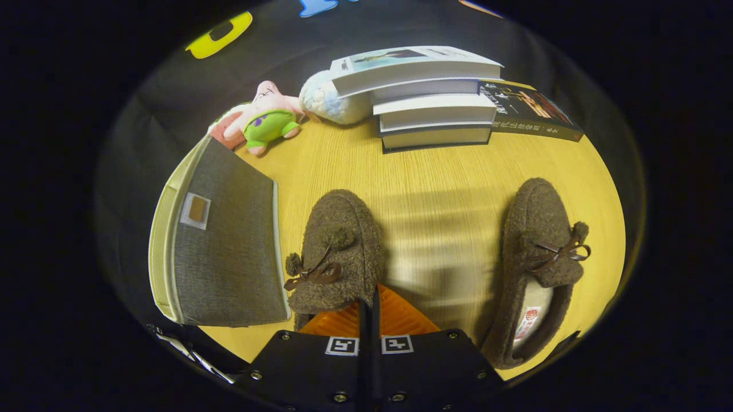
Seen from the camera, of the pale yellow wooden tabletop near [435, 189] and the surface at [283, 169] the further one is the surface at [283, 169].
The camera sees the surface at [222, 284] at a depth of 13.1 centimetres.
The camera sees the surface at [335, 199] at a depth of 16.0 centimetres.
